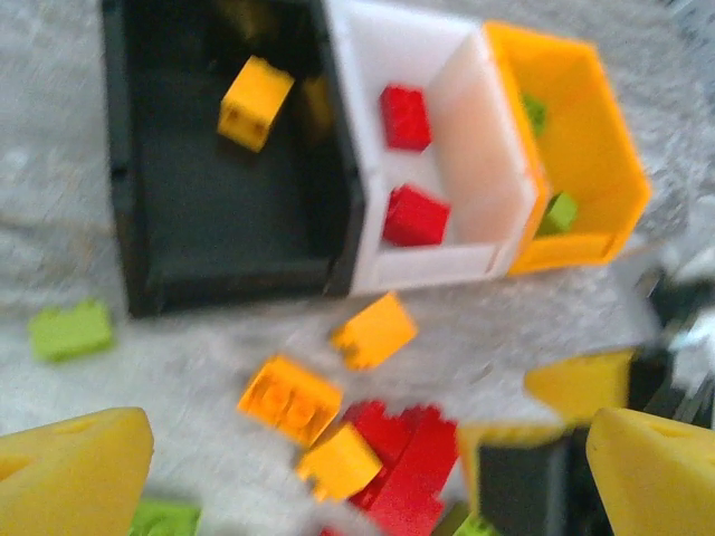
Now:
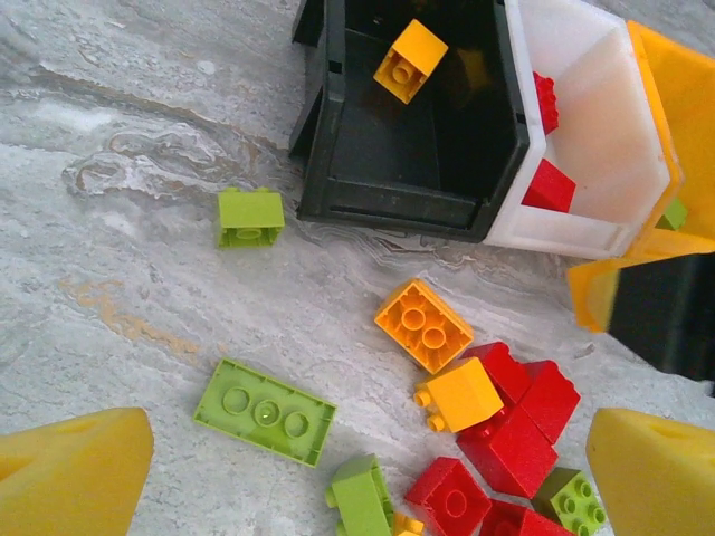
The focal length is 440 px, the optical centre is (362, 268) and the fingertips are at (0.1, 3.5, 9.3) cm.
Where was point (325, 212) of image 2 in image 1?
[165, 307]
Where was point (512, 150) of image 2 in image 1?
[348, 211]
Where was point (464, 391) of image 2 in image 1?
[338, 462]
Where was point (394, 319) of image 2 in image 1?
[258, 402]
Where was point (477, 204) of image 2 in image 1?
[329, 266]
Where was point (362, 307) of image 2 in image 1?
[229, 389]
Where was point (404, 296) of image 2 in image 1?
[263, 378]
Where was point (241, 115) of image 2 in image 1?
[66, 205]
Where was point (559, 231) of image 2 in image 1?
[429, 267]
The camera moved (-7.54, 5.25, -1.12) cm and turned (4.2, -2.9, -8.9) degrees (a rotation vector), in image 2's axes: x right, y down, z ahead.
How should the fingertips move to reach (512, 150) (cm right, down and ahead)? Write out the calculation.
Match in image 1: (348, 211)
Lens distortion: small
With the camera's turn undone = (348, 211) rotated by (-4.2, 2.9, 8.9) degrees = (377, 244)
Parallax in x = 377 − 512 = -135 px
Pixels from centre = 377 − 362 = 15 px
Depth = (focal length × move right − pixels from centre × move ahead) / parallax = (440 × (-7.54) − 15 × (-1.12)) / (-135) = (-3317.6 − (-16.8)) / (-135) = -3300.8 / (-135) = 24.5 cm
Right of the camera = (x − centre x) × depth / focal length = (512 − 362) × 24.5 / 440 = 8.4 cm
Down from the camera = (y − centre y) × depth / focal length = (150 − 268) × 24.5 / 440 = -6.6 cm
From the fingertips = (right, down, depth) − fingertips = (8.4, -6.6, 24.5) − (0.1, 3.5, 9.3) = (8.3, -10.1, 15.2) cm
Between the fingers? no
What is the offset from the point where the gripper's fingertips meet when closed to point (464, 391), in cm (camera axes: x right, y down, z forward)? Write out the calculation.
Match in image 1: (338, 462)
Lens distortion: small
With the camera's turn undone = (338, 462) rotated by (-4.2, 2.9, 8.9) degrees = (327, 496)
Parallax in x = 327 − 464 = -137 px
Pixels from centre = 327 − 362 = -35 px
Depth = (focal length × move right − pixels from centre × move ahead) / parallax = (440 × (-7.54) − (-35) × (-1.12)) / (-137) = (-3317.6 − 39.2) / (-137) = -3356.8 / (-137) = 24.5 cm
Right of the camera = (x − centre x) × depth / focal length = (464 − 362) × 24.5 / 440 = 5.7 cm
Down from the camera = (y − centre y) × depth / focal length = (391 − 268) × 24.5 / 440 = 6.8 cm
From the fingertips = (right, down, depth) − fingertips = (5.7, 6.8, 24.5) − (0.1, 3.5, 9.3) = (5.6, 3.3, 15.2) cm
Between the fingers? no
